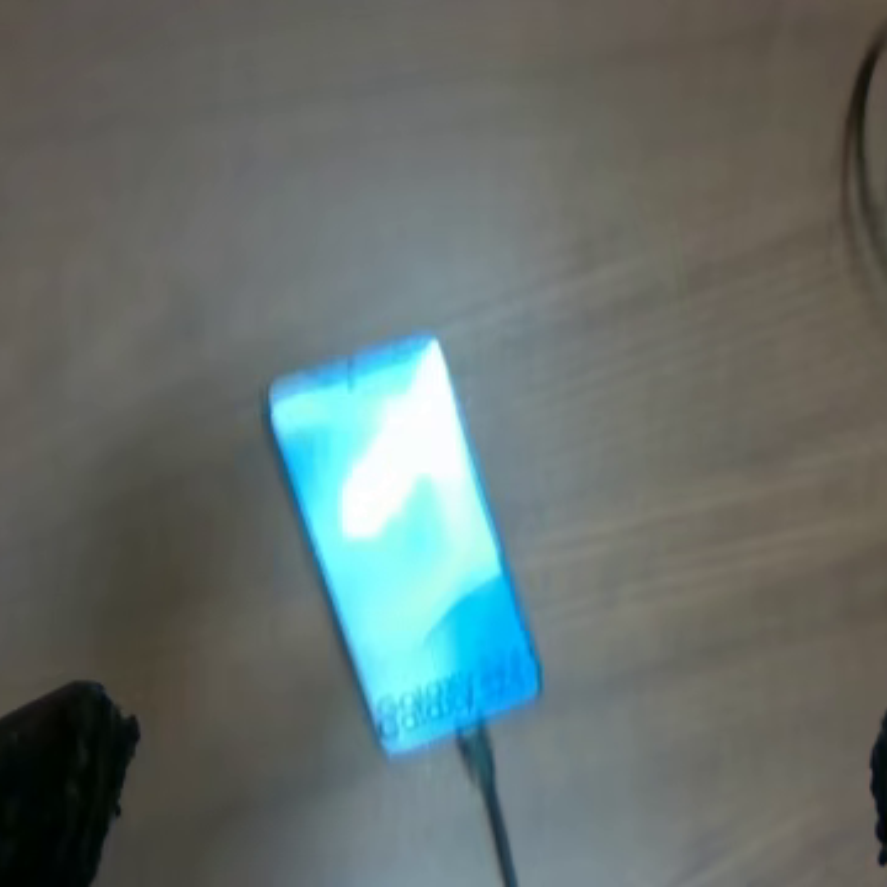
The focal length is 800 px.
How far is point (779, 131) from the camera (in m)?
0.40
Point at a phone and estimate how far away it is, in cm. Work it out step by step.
Position in the image: (365, 415)
Opposite edges: (347, 359), (464, 727)
Apparent span = √((464 - 347)² + (727 - 359)²) = 386 px
True span ≈ 16.2 cm
Depth = focal length × true span / apparent span = 800 × 16.2 / 386 = 33.6 cm
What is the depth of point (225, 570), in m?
0.32
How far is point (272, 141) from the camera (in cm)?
33.6
